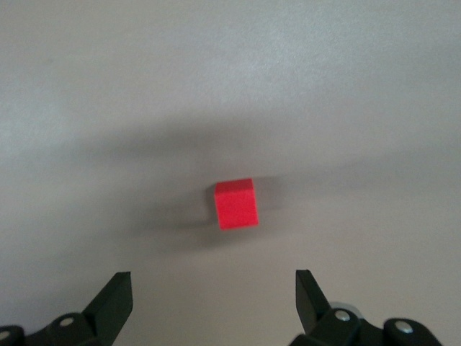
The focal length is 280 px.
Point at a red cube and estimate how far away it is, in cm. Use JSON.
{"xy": [234, 196], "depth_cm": 24.5}
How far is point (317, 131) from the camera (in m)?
0.258
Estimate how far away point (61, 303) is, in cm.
31.4
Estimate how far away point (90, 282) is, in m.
0.306
